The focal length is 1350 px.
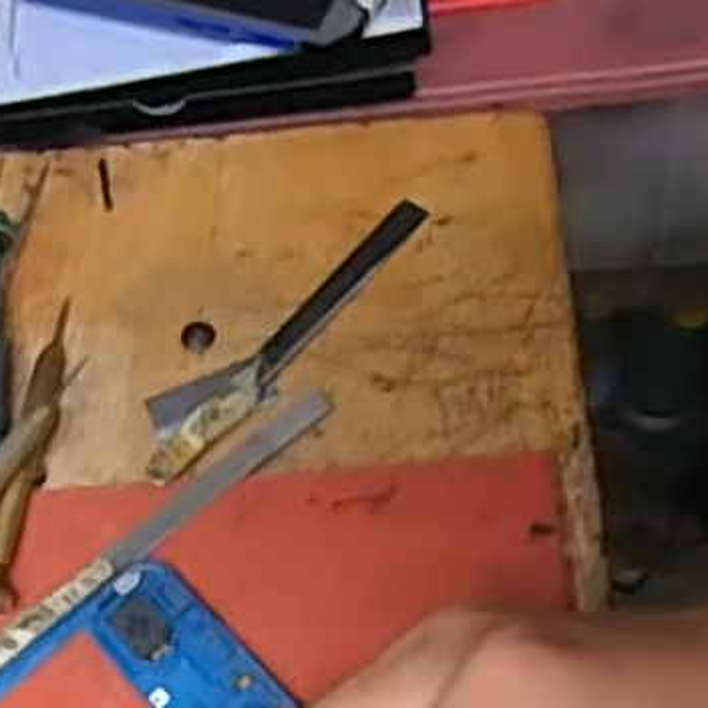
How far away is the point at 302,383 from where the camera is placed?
41.1 cm

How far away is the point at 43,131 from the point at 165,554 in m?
0.197

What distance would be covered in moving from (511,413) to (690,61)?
174 millimetres

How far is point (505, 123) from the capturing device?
1.509 ft

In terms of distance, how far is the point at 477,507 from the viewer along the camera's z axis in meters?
0.385

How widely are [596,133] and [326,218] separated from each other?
150mm

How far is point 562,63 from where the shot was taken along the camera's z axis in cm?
50.7

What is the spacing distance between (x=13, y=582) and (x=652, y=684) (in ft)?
0.652

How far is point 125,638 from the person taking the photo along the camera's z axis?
365 millimetres

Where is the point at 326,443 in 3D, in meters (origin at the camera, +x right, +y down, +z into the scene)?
(-0.008, 0.027, 0.401)

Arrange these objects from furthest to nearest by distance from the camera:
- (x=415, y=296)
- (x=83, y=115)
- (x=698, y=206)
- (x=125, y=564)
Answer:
(x=698, y=206), (x=83, y=115), (x=415, y=296), (x=125, y=564)

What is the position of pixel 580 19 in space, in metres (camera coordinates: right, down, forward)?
(0.084, -0.125, 0.517)

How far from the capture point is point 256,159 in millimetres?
461

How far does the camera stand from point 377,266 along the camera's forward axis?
1.429 feet

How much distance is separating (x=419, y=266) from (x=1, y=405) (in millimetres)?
139

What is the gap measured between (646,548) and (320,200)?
0.615 m

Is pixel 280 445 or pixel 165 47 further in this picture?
pixel 165 47

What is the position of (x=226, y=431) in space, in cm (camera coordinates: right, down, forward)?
(-3.8, 2.3, 40.2)

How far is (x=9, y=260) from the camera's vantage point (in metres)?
0.439

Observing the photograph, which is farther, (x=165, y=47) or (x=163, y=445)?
(x=165, y=47)

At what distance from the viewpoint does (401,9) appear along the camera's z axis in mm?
481

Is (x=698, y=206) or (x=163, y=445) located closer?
(x=163, y=445)

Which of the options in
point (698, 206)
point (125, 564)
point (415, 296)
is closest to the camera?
point (125, 564)
